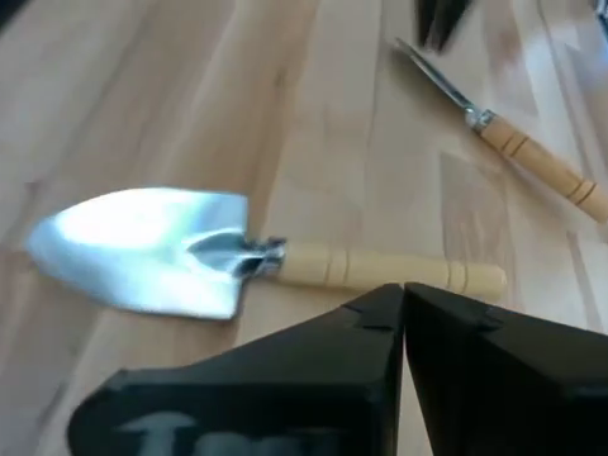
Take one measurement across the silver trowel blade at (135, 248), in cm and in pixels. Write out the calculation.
True span ≈ 4.4 cm
Opposite edges: (129, 309), (141, 188)
Span in pixels = √((141 - 129)² + (309 - 188)²) = 122 px
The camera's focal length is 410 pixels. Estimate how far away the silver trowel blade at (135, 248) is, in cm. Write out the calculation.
Depth = focal length × true span / span in pixels = 410 × 4.4 / 122 = 14.8 cm
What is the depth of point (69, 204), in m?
0.142
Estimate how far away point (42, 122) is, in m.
0.151
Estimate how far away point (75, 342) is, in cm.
12.4
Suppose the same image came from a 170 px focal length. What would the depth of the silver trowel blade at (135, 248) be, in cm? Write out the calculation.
Depth = focal length × true span / span in pixels = 170 × 4.4 / 122 = 6.1 cm
